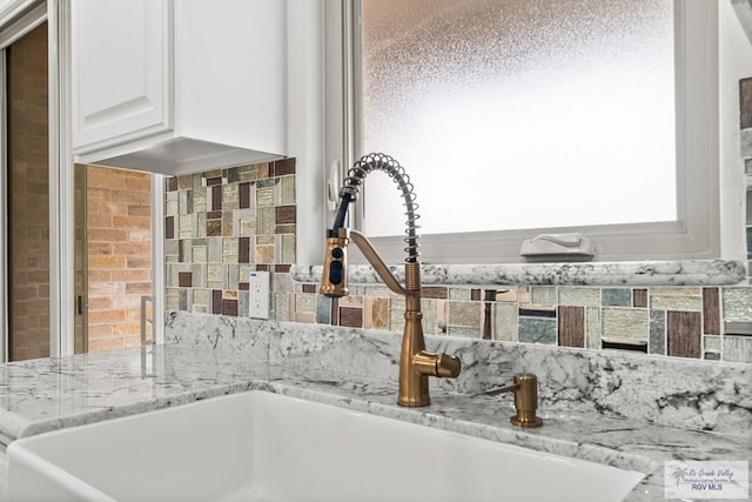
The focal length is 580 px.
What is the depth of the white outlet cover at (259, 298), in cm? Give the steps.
Edge pixels: (259, 270), (259, 319)
Real size ≈ 12.1 cm
Size in pixels = 319 − 270 = 49 px
Depth = focal length × real size / size in pixels = 580 × 12.1 / 49 = 143.2 cm
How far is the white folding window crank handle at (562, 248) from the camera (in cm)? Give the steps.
Edge pixels: (520, 247), (595, 247)
Real size ≈ 13.0 cm
Size in pixels = 595 − 520 = 75 px
Depth = focal length × real size / size in pixels = 580 × 13.0 / 75 = 100.5 cm
